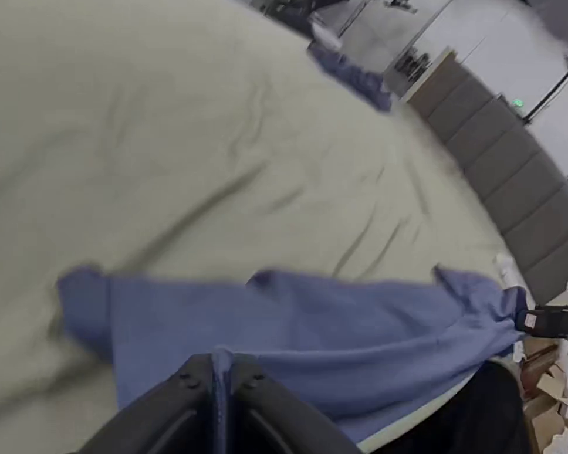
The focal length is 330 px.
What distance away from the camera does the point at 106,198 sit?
215 mm

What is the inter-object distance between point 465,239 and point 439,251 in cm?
24.5

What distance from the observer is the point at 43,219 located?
172 millimetres

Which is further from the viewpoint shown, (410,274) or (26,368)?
(410,274)

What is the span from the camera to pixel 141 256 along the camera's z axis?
0.207 meters

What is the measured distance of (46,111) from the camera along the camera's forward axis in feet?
0.728

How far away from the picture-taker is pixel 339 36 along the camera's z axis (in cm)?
344.4

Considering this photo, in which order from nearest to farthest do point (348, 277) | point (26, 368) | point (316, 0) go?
point (26, 368) < point (348, 277) < point (316, 0)

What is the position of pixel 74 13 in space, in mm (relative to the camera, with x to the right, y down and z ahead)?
(-283, -305, 339)

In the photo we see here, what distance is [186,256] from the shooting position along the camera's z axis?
0.759 ft

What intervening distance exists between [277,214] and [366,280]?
0.125m

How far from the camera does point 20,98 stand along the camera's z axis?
210 millimetres

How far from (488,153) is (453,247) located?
79.5 cm

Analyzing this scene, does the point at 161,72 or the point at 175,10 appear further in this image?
the point at 175,10

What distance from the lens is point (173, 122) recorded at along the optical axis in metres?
0.318

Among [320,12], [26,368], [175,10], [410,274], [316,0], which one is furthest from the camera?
[320,12]

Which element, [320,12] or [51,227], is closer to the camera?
[51,227]

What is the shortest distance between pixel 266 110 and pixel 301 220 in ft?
0.683

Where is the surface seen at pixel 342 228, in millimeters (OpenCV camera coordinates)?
(70, 2, 396)

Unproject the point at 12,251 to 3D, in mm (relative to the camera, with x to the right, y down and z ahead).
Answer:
(-155, 16, 148)

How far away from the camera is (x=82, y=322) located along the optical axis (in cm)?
14.7

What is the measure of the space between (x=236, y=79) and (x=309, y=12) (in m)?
2.570

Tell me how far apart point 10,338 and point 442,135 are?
5.167 ft
